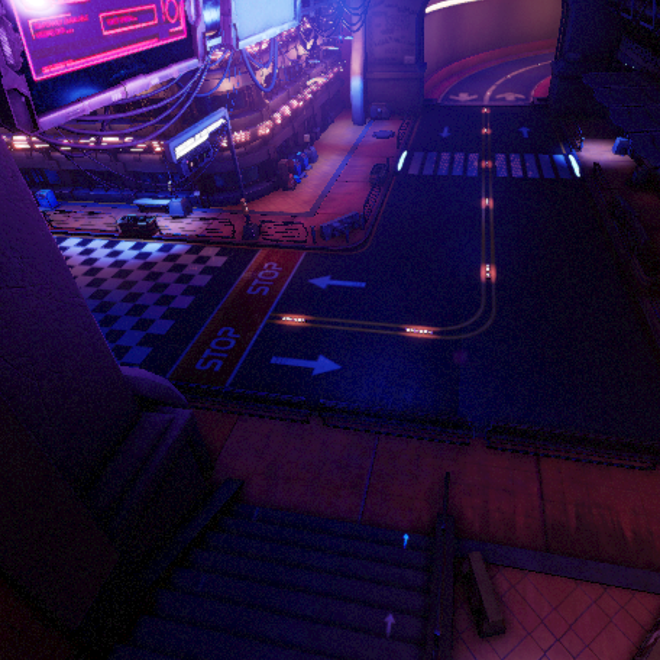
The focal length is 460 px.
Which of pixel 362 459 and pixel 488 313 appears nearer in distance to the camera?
pixel 362 459

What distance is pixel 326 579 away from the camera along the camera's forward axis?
11.5m

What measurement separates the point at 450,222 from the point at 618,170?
13817mm

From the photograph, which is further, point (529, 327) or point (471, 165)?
point (471, 165)

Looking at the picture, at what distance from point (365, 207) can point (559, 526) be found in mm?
20783

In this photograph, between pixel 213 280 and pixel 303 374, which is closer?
pixel 303 374

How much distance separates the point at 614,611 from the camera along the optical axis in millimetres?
11212

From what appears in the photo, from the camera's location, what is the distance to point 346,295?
2202 centimetres

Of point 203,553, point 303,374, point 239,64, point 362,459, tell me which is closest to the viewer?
point 203,553

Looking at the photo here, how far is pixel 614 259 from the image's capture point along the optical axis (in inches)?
864

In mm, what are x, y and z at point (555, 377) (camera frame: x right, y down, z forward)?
(8434, 1706, 16894)

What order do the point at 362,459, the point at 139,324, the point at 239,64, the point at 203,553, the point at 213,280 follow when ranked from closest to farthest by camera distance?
the point at 203,553 < the point at 362,459 < the point at 139,324 < the point at 213,280 < the point at 239,64

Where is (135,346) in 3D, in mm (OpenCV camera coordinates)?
(-8234, 579, 20858)

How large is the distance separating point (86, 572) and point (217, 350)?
1181 centimetres

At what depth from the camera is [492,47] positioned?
196 ft

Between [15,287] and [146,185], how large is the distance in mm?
26461

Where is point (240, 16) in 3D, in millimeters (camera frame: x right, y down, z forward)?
(-3102, -11012, 15437)

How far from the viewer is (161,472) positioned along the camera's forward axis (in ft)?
37.0

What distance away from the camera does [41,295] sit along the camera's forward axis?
27.5 feet

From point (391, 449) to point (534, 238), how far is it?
1563cm

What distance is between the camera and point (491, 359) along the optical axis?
705 inches

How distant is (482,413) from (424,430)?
7.32 feet

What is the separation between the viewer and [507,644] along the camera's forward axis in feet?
36.4
